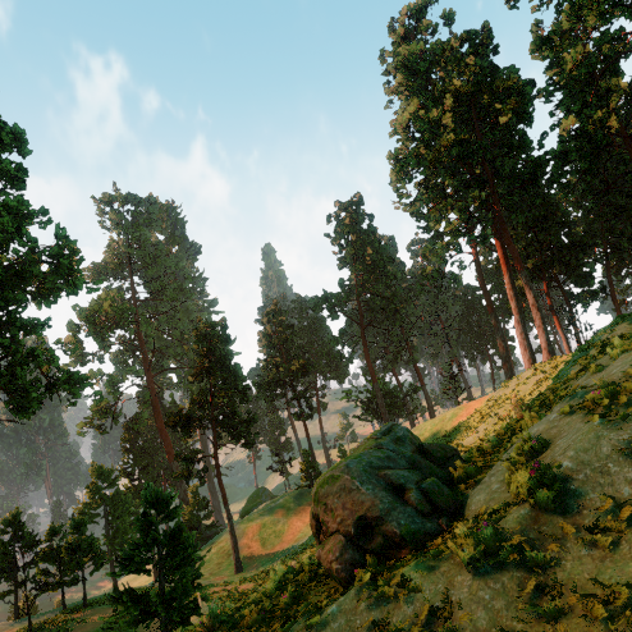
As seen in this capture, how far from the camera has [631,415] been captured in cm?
625

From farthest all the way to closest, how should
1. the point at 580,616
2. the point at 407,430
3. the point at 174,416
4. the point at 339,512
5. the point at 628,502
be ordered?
the point at 174,416
the point at 407,430
the point at 339,512
the point at 628,502
the point at 580,616

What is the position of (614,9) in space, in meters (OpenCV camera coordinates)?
(14.90, -15.14, 21.42)

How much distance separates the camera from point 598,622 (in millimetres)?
3994

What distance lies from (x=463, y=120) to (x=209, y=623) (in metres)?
42.2

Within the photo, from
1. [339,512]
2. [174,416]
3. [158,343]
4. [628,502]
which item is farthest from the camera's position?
[158,343]

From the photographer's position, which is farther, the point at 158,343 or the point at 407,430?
the point at 158,343

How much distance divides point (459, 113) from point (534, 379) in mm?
24609

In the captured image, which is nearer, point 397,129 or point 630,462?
point 630,462

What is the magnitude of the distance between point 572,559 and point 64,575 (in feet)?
125

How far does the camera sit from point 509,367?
160 feet

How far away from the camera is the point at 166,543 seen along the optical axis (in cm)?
1811

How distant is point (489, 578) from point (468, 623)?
25.2 inches

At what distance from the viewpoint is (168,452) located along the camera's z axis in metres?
59.6

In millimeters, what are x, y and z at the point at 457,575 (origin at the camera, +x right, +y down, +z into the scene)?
(2078, 3816, 5683)

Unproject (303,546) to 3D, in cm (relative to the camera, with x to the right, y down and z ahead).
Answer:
(-102, 1967, 3328)

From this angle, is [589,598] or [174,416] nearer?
[589,598]

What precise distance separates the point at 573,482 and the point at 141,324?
61636 mm

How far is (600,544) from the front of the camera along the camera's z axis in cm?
479

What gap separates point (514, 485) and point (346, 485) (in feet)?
11.6

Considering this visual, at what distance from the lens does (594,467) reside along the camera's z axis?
19.2 ft

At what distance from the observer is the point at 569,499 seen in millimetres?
5660

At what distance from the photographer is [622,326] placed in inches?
570
